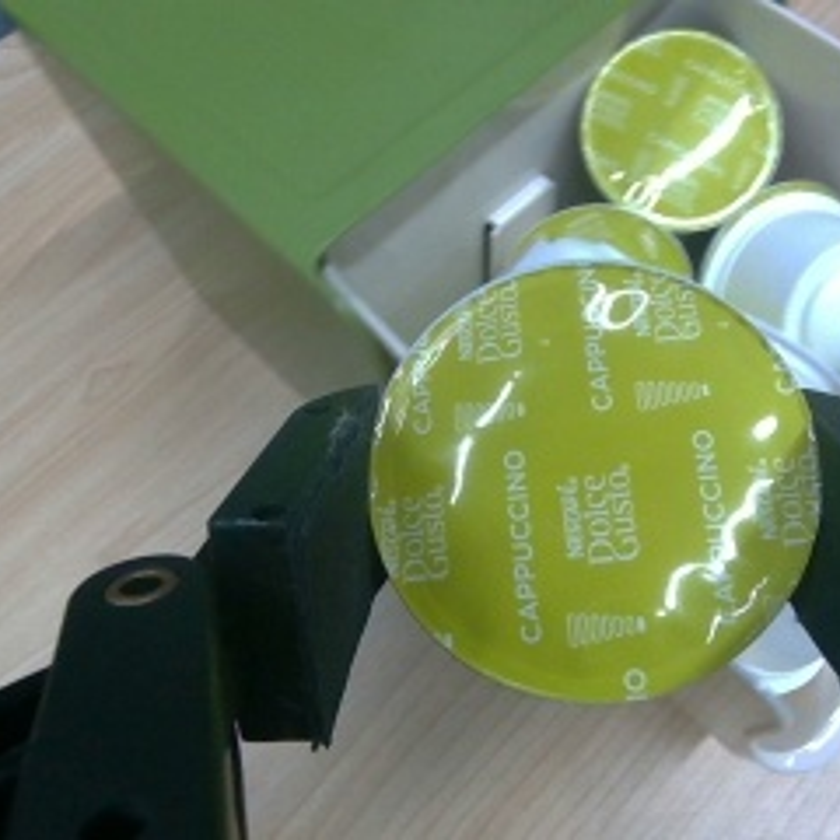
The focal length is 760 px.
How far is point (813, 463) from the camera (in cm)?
8.1
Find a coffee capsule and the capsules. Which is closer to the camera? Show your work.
Coffee capsule: at (596, 477), depth ≈ 7.7 cm
Capsules: at (684, 131), depth ≈ 19.8 cm
Compare the depths: 7.7 < 19.8
Answer: coffee capsule
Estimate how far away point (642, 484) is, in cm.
7.7
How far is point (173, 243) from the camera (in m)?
0.25
